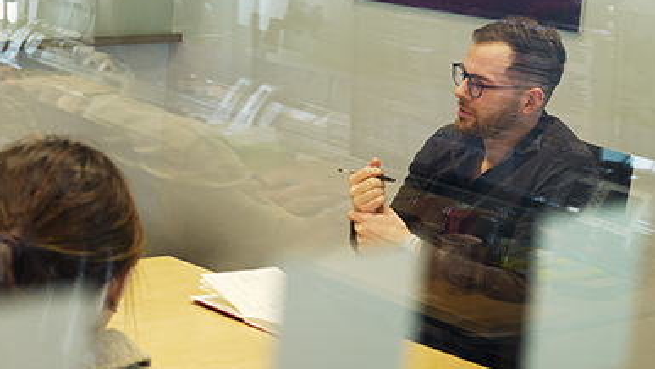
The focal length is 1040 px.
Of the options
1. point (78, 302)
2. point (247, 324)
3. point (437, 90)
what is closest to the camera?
point (78, 302)

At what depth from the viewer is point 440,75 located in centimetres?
203

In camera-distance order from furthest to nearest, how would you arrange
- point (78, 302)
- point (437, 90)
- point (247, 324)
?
point (437, 90) → point (247, 324) → point (78, 302)

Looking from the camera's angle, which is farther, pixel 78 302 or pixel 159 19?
pixel 159 19

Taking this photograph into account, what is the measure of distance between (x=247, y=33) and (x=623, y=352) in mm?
938

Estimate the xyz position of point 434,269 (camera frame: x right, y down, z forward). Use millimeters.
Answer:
(210, 169, 2034)

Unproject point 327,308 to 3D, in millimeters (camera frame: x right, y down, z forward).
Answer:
(0, 231, 1915)

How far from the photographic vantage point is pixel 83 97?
1.68 m

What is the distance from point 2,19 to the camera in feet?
5.57

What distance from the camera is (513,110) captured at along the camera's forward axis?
1982 mm

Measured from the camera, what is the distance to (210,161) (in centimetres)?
196

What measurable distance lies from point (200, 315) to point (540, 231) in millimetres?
730

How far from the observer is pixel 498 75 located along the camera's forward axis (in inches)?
77.9

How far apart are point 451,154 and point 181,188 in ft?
1.79

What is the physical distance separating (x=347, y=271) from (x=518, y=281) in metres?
0.35

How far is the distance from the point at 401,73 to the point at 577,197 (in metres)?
0.42

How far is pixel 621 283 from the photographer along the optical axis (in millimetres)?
1954

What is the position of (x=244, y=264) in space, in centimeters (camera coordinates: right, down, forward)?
(-15, 14, 186)

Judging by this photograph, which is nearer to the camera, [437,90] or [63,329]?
[63,329]

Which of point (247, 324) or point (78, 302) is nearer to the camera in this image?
point (78, 302)

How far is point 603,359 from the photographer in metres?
1.99

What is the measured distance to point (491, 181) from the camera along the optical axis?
6.54 feet

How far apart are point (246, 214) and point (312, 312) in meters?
0.22
